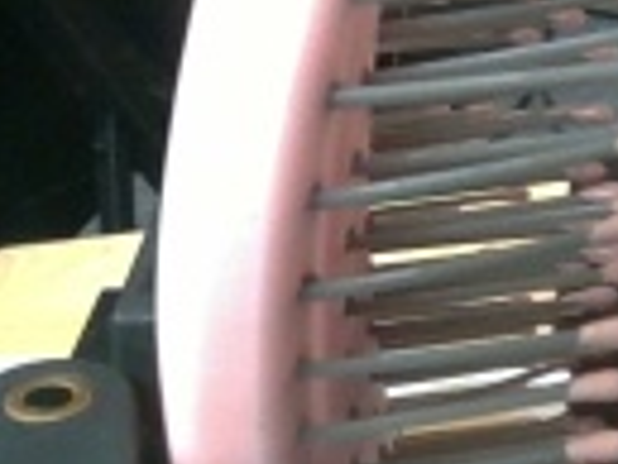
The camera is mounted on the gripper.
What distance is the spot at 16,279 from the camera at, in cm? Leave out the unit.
54.6
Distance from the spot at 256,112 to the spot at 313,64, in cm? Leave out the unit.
0.5
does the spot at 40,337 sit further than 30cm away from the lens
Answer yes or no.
yes
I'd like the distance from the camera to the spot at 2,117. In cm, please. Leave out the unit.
147.0
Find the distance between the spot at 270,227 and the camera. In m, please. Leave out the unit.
0.068
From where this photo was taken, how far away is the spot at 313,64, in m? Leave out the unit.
0.067
